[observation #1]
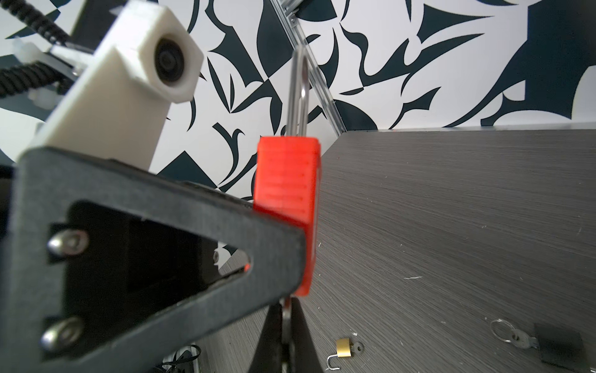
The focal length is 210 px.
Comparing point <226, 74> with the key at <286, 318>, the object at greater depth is point <226, 74>.
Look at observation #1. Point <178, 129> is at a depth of 569 millimeters.
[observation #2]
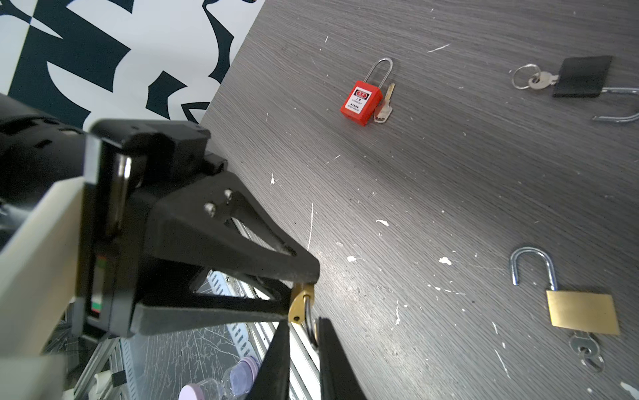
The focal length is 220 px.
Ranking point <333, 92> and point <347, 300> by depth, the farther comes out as point <333, 92>.
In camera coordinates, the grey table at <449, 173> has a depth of 250 millimeters.
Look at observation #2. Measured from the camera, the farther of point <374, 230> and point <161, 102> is point <161, 102>.
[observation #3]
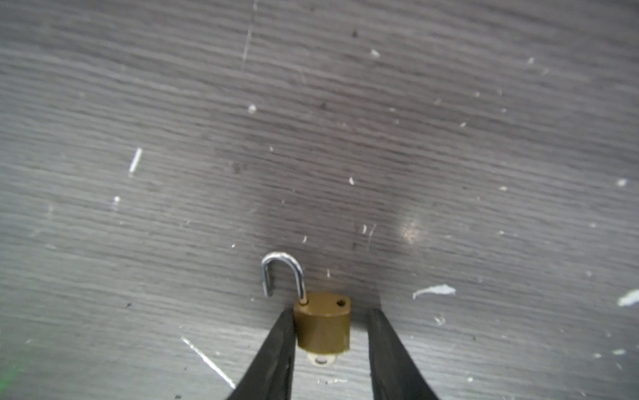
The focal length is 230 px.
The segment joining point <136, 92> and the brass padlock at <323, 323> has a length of 91 millimeters.
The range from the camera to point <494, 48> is 57 millimeters.
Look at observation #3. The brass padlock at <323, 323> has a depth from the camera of 85 millimeters.
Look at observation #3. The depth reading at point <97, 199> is 83 millimeters.
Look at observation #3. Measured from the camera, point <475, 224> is 77 millimeters away.
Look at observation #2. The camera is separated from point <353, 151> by 321 millimeters.
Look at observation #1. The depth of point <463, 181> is 375 millimeters.
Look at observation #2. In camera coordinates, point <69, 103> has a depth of 473 millimeters.
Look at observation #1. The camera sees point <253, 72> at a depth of 636 millimeters.
